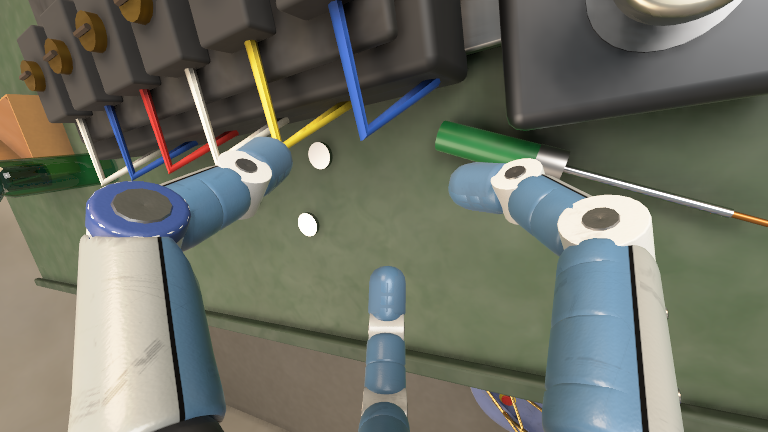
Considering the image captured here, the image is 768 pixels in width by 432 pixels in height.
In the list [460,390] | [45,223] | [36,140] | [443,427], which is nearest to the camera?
[36,140]

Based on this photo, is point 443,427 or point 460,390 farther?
point 443,427

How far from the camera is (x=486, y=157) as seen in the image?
244mm

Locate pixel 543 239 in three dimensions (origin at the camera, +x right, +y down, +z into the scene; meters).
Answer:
(0.043, 0.006, 0.083)

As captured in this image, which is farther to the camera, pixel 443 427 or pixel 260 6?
pixel 443 427

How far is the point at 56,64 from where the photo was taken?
29.0 centimetres

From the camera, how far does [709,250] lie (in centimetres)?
21.7

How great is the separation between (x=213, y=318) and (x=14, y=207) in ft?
2.983

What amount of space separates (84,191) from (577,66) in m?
0.895

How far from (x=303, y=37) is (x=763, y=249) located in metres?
0.335

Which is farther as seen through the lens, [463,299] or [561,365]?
[463,299]

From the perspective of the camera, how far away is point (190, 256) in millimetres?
536

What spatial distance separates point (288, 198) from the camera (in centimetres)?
39.0

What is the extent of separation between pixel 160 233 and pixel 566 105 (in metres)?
0.213

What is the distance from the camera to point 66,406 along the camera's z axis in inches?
76.98

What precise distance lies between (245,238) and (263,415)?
2292 mm

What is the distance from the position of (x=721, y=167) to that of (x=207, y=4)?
35.2 cm

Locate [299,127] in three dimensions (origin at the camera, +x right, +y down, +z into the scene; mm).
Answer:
(-96, -101, 351)

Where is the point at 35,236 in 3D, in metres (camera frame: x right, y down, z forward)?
(-1.016, 0.060, 0.896)

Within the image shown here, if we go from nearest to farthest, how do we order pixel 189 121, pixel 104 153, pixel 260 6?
pixel 260 6, pixel 189 121, pixel 104 153

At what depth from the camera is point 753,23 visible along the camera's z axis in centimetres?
14.6

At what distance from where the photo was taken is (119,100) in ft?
1.026

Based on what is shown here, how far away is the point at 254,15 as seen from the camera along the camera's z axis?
0.193 m
